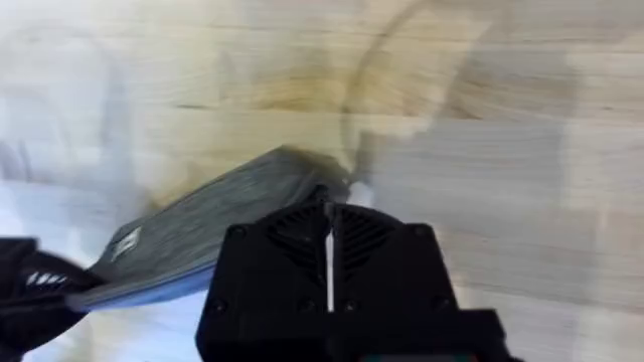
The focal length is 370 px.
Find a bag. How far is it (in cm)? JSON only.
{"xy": [202, 231], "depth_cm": 27.8}
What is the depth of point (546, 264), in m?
0.28
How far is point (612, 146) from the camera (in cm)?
24.7
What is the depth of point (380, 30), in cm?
26.7
